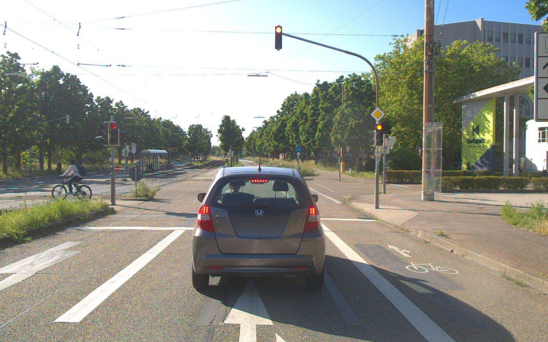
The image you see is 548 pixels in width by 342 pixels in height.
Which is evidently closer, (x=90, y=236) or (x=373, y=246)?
(x=373, y=246)

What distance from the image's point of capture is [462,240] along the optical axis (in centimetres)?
989

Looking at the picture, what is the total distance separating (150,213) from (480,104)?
4335 cm

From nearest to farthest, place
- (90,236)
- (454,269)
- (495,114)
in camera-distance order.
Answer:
(454,269) → (90,236) → (495,114)

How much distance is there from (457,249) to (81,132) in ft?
218

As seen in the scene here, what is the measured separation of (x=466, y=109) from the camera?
52.3 meters

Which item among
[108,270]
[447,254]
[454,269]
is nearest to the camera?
[108,270]

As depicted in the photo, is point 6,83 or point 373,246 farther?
point 6,83

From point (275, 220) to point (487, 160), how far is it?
159ft

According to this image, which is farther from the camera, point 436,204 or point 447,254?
point 436,204

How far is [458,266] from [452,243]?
1.91 m

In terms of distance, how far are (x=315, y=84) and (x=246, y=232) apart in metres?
74.6

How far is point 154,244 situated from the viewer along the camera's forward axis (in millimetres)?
9582

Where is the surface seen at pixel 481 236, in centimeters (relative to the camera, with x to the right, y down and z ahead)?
(450, 136, 1058)

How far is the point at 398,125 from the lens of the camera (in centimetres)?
5618

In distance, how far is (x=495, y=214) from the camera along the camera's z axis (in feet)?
51.5

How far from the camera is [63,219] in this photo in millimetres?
12419

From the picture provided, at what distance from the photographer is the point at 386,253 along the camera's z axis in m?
9.05

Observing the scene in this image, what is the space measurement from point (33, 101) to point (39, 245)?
52.3 metres

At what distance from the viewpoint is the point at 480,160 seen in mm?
50449

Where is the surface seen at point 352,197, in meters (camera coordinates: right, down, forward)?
(4.06, 1.30, 25.06)

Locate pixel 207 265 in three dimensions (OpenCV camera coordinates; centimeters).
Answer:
(-78, 104, 566)

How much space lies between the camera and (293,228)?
18.7 ft
